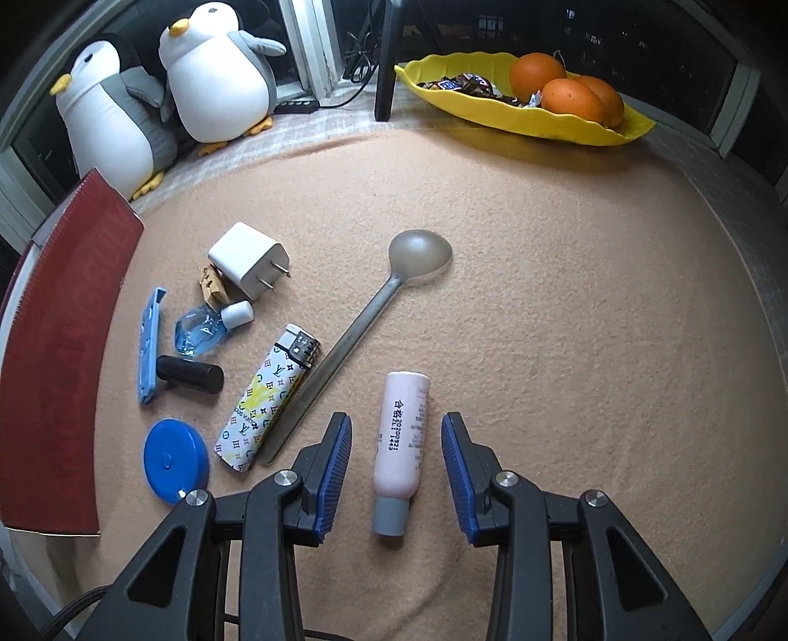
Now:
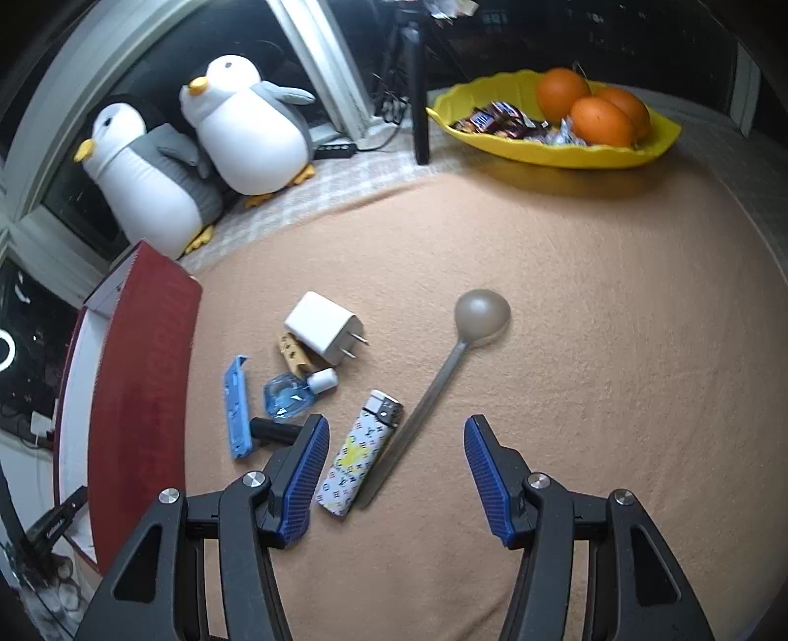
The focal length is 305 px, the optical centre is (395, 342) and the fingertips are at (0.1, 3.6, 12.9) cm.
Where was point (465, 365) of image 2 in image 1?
[395, 304]
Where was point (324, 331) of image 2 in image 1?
[244, 259]
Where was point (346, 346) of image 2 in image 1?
[267, 279]
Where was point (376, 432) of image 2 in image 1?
[285, 371]
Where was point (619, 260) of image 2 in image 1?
[576, 222]
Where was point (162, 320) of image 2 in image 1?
[95, 252]
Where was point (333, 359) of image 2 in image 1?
[251, 291]
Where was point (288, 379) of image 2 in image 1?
[202, 313]
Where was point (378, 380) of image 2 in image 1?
[296, 316]
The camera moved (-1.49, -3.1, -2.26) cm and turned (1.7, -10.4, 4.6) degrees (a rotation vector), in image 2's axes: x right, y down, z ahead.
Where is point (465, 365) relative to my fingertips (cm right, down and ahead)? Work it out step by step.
Same point in image 1: (395, 304)
Lens distortion: small
With the camera's turn undone = (395, 304) rotated by (-1.7, 10.4, -4.6) degrees = (448, 311)
Shift in y = 311 - 365 = -54 px
Pixels from centre = 311 - 342 = -31 px
Depth = (focal length * move down - pixels from centre * move ahead) / shift = (305 * (-3.1) - (-31) * (-2.26)) / (-54) = (-945.5 - 70.06) / (-54) = -1015.56 / (-54) = 18.8 cm
Right of the camera = (x - centre x) * depth / focal length = (465 - 395) * 18.8 / 305 = 4.3 cm
Down from the camera = (y - centre y) * depth / focal length = (365 - 342) * 18.8 / 305 = 1.4 cm
From the fingertips = (right, down, depth) - fingertips = (4.3, 1.4, 18.8) - (0.1, 3.6, 12.9) = (4.2, -2.2, 5.9) cm
Between the fingers? no
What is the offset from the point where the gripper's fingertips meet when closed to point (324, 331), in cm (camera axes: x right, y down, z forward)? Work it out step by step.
Same point in image 1: (244, 259)
Lens distortion: too large to triangulate
Depth by eye ~ 19.7 cm
Right of the camera = (x - centre x) * depth / focal length = (324 - 395) * 19.7 / 305 = -4.6 cm
Down from the camera = (y - centre y) * depth / focal length = (331 - 342) * 19.7 / 305 = -0.7 cm
From the fingertips = (right, down, depth) - fingertips = (-4.6, -0.7, 19.7) - (0.1, 3.6, 12.9) = (-4.7, -4.3, 6.8) cm
Between the fingers? no
